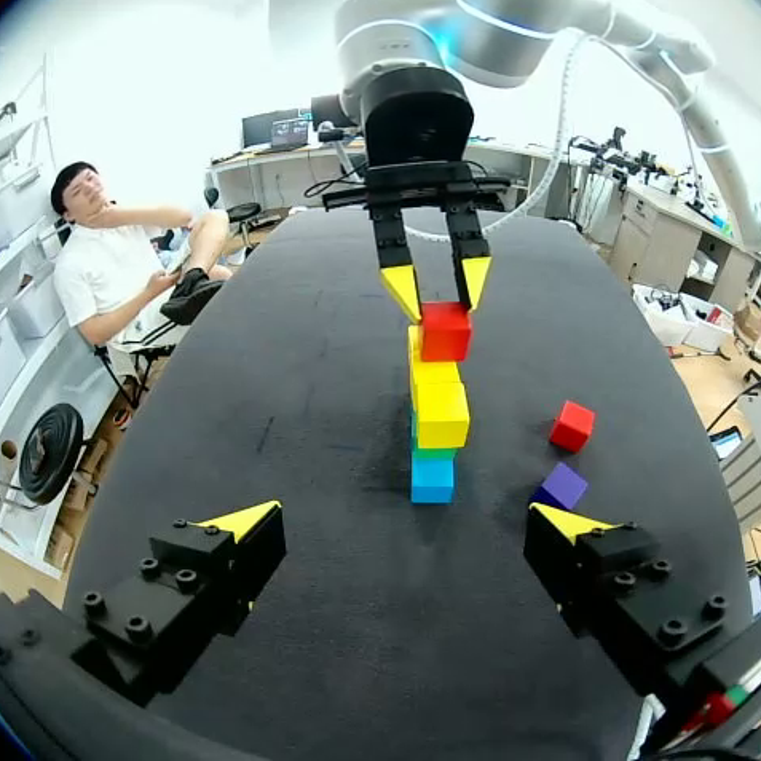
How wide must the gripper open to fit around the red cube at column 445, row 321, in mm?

30 millimeters.

